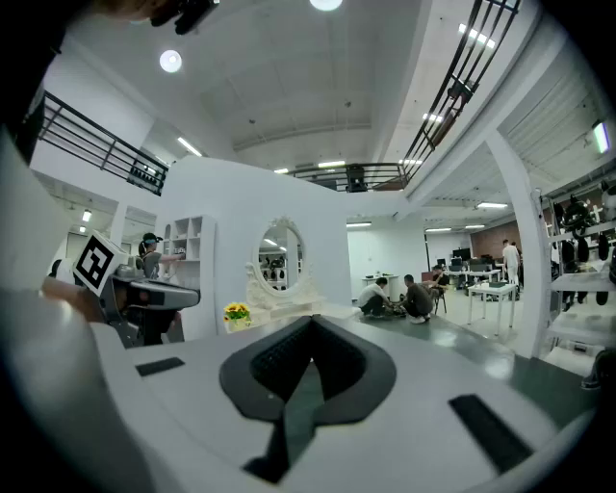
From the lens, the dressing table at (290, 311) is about 111 cm away.
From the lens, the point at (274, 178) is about 198 cm away.
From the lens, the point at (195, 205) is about 208 cm away.
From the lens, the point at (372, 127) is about 447 cm away.
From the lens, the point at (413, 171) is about 321 cm away.
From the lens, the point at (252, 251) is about 109 cm away.
